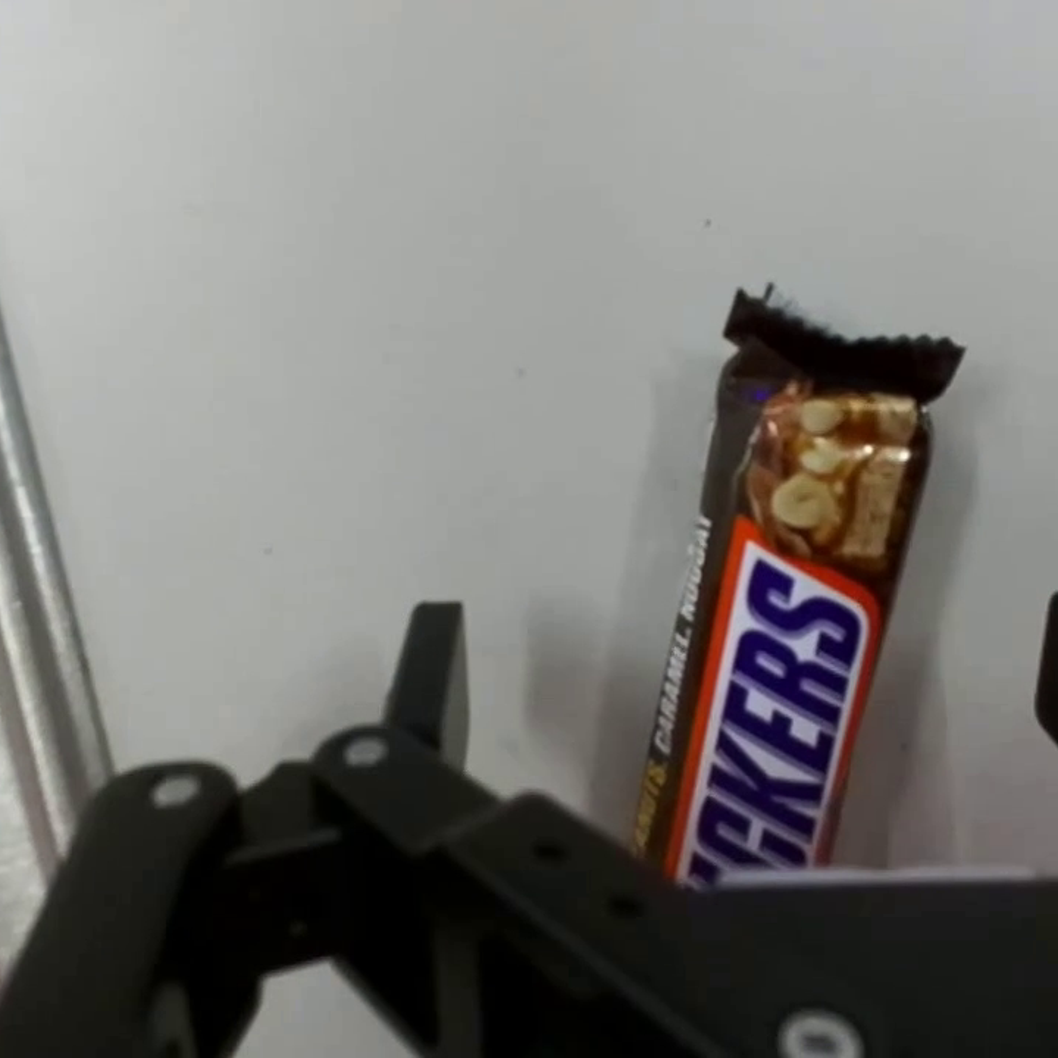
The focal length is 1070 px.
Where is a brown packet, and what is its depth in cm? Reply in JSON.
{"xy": [819, 428], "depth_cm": 15.0}
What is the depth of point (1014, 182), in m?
0.165
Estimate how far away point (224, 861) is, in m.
0.103
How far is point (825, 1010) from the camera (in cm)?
7.1
